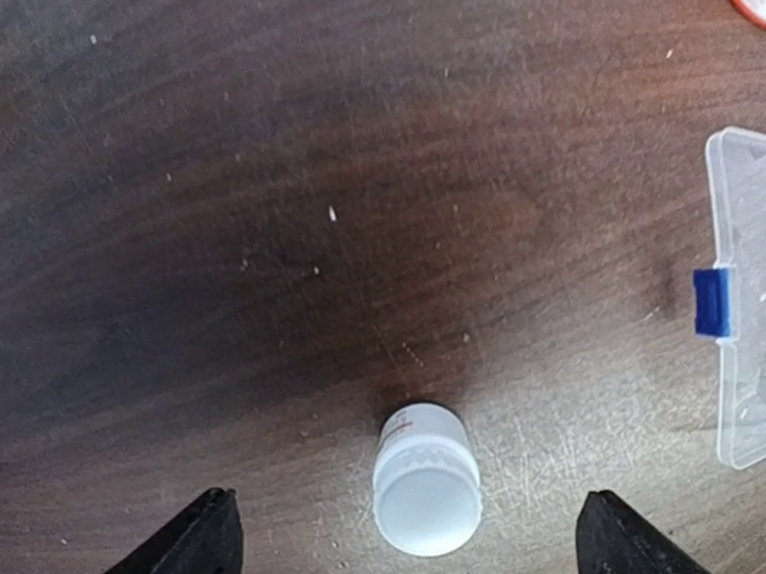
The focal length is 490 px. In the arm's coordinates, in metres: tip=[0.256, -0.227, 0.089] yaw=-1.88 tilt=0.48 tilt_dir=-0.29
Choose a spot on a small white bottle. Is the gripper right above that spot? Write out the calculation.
Small white bottle: pixel (426, 473)
Spot straight below the gripper: (411, 480)
Offset right in the image ≈ 0.004 m
Offset up in the image ≈ 0.001 m
Image right, in the arm's axes = (cos(yaw), sin(yaw)) = (cos(-1.88), sin(-1.88)) = (-0.304, -0.953)
Image up, in the arm's axes = (-sin(yaw), cos(yaw)) = (0.953, -0.304)
Move = offset right × image right + offset up × image up = 0.004 × (-0.304, -0.953) + 0.001 × (0.953, -0.304) = (0.000, -0.004) m
New position = tip + move = (0.256, -0.227) + (0.000, -0.004) = (0.256, -0.231) m
Length of the move = √(0.000² + (-0.004)²) = 0.004 m
Lined up (within 0.02 m)? 0.004 < 0.02, so yes
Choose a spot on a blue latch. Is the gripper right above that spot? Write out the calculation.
Blue latch: pixel (711, 281)
Spot straight below the gripper: (411, 480)
Offset right in the image ≈ 0.108 m
Offset up in the image ≈ 0.053 m
Image right, in the arm's axes = (cos(yaw), sin(yaw)) = (cos(-1.88), sin(-1.88)) = (-0.304, -0.953)
Image up, in the arm's axes = (-sin(yaw), cos(yaw)) = (0.953, -0.304)
Move = offset right × image right + offset up × image up = 0.108 × (-0.304, -0.953) + 0.053 × (0.953, -0.304) = (0.018, -0.119) m
New position = tip + move = (0.256, -0.227) + (0.018, -0.119) = (0.274, -0.346) m
Length of the move = √(0.018² + (-0.119)²) = 0.120 m
Lined up (within 0.02 m)? 0.120 ≥ 0.02, so no
